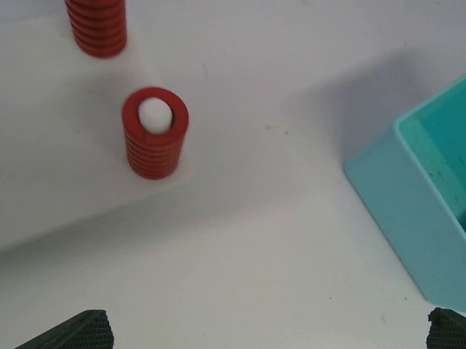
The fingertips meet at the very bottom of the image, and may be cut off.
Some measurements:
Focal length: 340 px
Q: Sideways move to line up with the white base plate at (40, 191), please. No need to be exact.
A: Left by 12 centimeters.
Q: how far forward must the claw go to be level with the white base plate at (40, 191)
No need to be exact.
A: 9 centimeters.
